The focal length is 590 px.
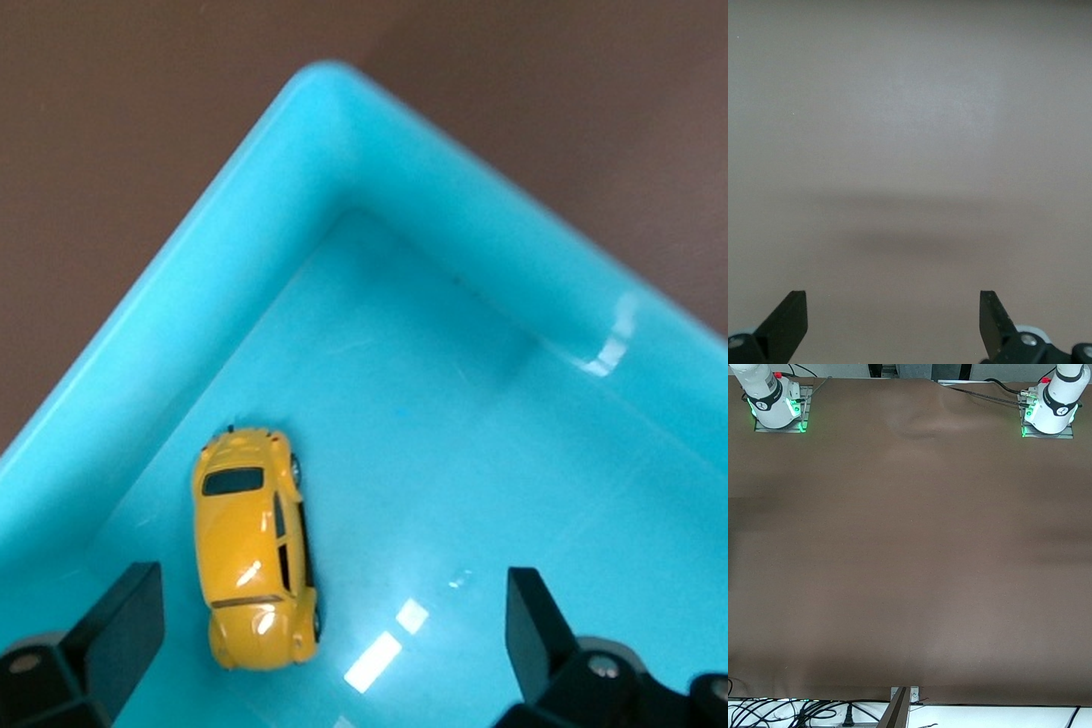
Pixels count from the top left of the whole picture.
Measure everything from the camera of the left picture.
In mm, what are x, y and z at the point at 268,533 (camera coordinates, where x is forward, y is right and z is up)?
(243, -40, -70)

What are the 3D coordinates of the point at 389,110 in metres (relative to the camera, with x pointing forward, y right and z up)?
(0.182, 0.008, 0.079)

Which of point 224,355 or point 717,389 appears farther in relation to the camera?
point 224,355

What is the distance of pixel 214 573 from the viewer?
242mm

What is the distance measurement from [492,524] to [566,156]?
0.177 meters

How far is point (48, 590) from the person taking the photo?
0.256 metres

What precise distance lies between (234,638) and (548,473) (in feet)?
0.515

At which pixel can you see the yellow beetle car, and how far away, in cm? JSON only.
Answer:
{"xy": [254, 549], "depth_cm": 24.1}

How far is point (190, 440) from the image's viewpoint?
287 mm

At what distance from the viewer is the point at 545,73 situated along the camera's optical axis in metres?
0.279

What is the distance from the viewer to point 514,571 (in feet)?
0.458

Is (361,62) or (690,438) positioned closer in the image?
(690,438)

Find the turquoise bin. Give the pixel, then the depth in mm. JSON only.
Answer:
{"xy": [193, 272], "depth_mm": 203}

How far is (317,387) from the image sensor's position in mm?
282

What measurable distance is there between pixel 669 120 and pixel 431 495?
0.210m

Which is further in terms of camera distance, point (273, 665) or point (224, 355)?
point (224, 355)

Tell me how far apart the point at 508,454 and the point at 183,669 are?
0.591 ft

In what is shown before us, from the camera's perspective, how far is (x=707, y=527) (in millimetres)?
261

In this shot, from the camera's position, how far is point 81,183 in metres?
0.295
